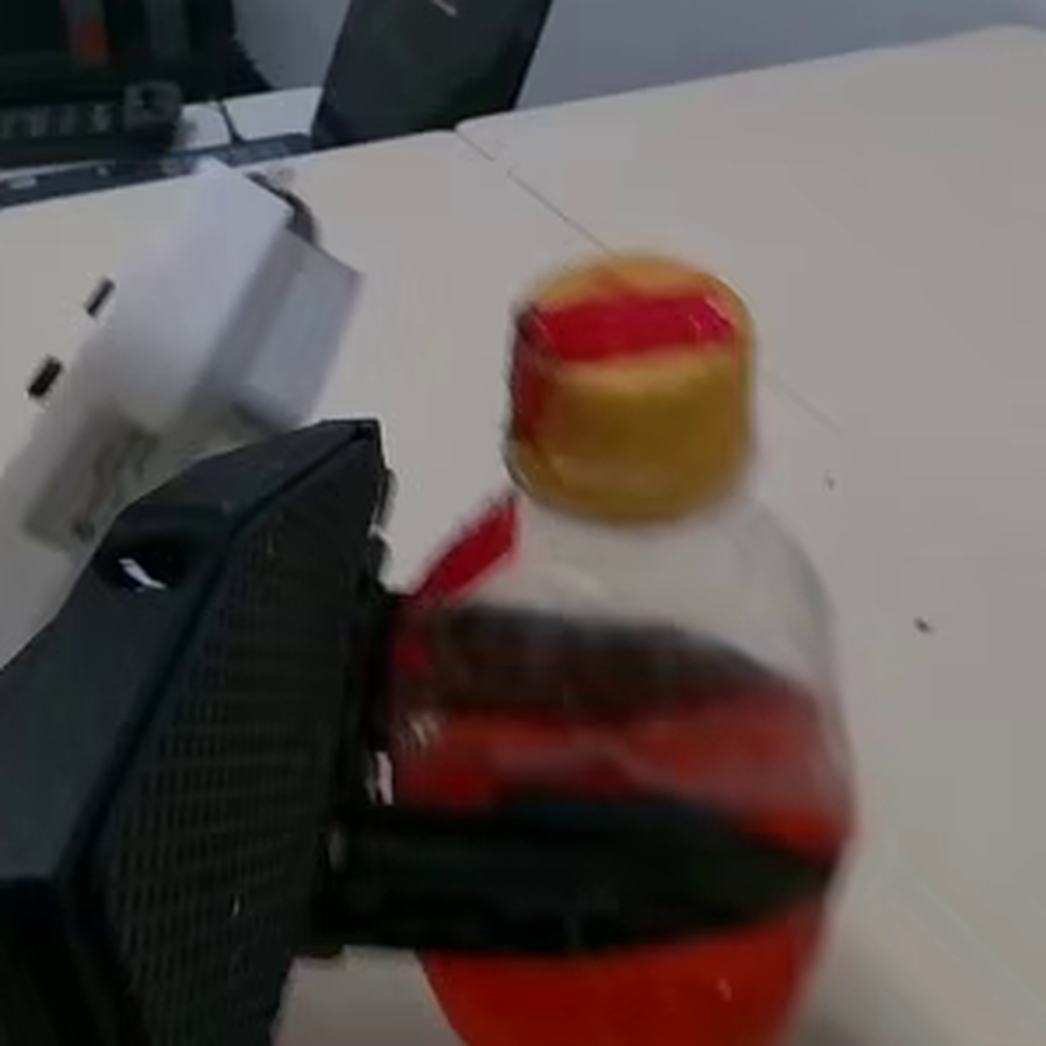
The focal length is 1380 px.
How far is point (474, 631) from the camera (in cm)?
17.6
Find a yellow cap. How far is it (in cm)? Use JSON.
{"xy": [631, 348], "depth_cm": 16.0}
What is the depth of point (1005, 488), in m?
0.428
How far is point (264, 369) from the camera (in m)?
0.160
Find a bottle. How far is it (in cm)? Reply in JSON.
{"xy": [617, 523], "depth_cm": 16.7}
